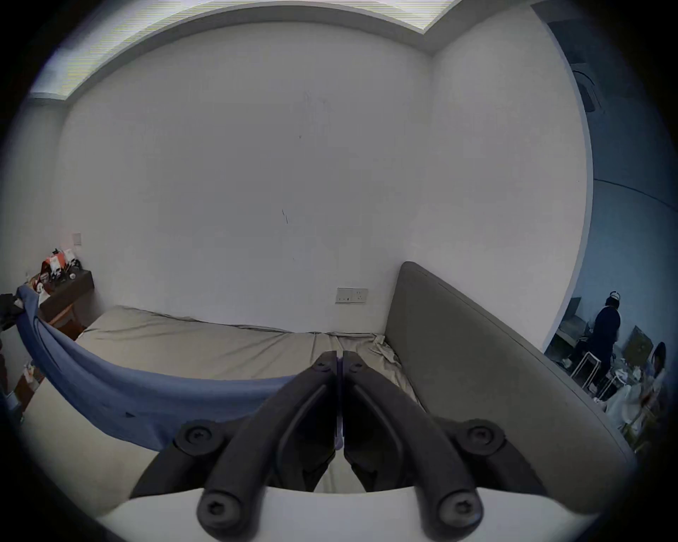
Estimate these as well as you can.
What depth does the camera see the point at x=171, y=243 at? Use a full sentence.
The distance from the camera to the point at x=171, y=243 comes out to 32.8 inches.

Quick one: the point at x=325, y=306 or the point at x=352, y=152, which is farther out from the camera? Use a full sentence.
Measured from the camera, the farther of the point at x=352, y=152 and the point at x=325, y=306 is the point at x=325, y=306.

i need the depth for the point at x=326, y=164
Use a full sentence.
In camera coordinates, the point at x=326, y=164 has a depth of 33.6 inches.

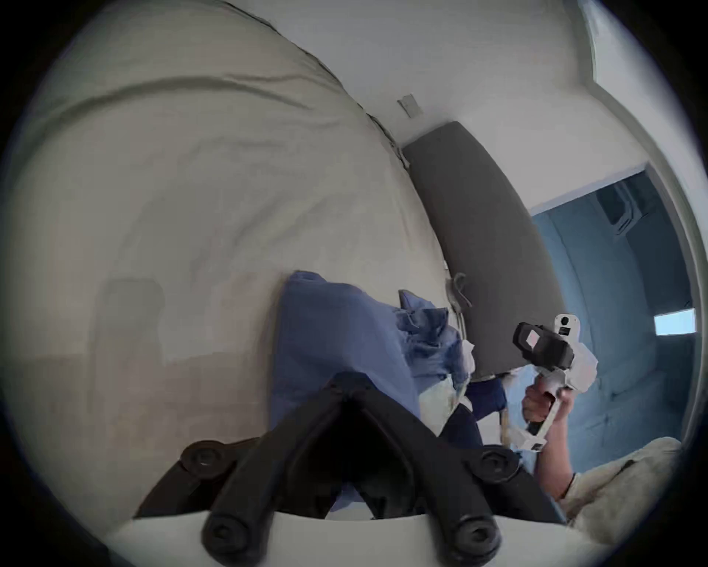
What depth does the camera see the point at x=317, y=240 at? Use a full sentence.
The distance from the camera to the point at x=317, y=240 comes out to 8.2 inches.

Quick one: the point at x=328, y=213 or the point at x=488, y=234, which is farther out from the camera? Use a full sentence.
Measured from the camera, the farther of the point at x=488, y=234 and the point at x=328, y=213 is the point at x=488, y=234.

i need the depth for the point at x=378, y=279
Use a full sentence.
In camera coordinates, the point at x=378, y=279 has a depth of 11.7 inches.

